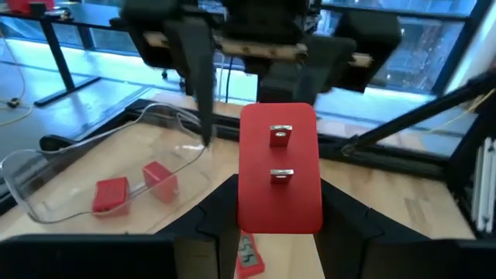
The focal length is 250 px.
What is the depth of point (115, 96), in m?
2.677
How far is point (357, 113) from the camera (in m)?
2.514
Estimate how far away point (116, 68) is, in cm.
328.4
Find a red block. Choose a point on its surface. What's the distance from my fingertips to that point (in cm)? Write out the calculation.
Where the fingertips would meet: pixel (273, 186), depth ≈ 11.0 cm
Red block: pixel (160, 180), depth ≈ 38.1 cm
Ahead = object depth - fingertip depth = 38.1 - 11.0 = 27.1 cm
Right of the fingertips ≈ -14.6 cm
Down from the fingertips ≈ 4.0 cm
Straight-line distance = √(ahead² + right² + down²) = √(27.1² + (-14.6)² + 4.0²) = 31.0 cm
